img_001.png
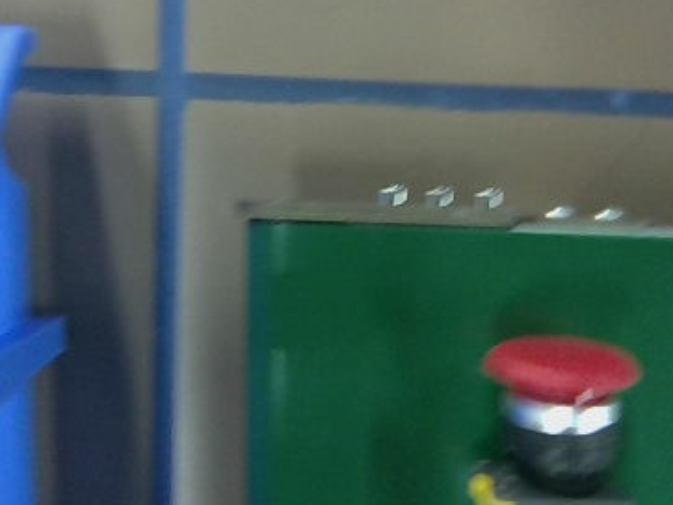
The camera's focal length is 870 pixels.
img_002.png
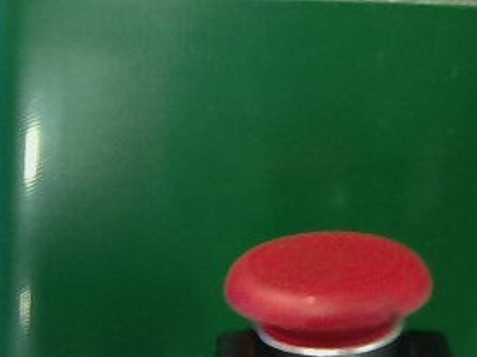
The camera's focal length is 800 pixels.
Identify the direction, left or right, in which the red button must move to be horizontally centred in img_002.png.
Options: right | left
left
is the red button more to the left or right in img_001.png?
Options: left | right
right
